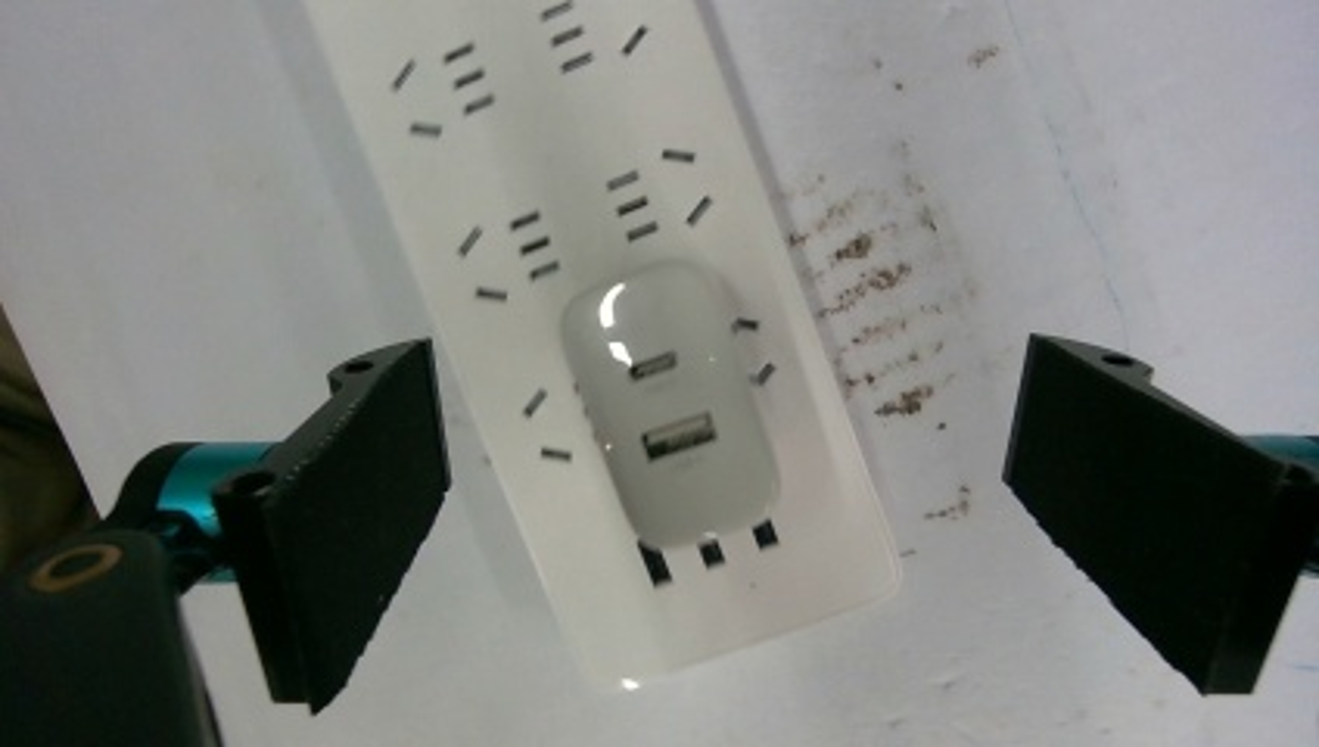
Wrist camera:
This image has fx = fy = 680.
1. Using top-left origin pixel coordinates, which of the power strip seen at column 514, row 172 or the charger seen at column 670, row 409 has the minimum vertical coordinate?
the power strip
2. If you crop this photo a little at a time from the bottom edge, which of the power strip seen at column 514, row 172 or the charger seen at column 670, row 409 gets cut off first?
the charger
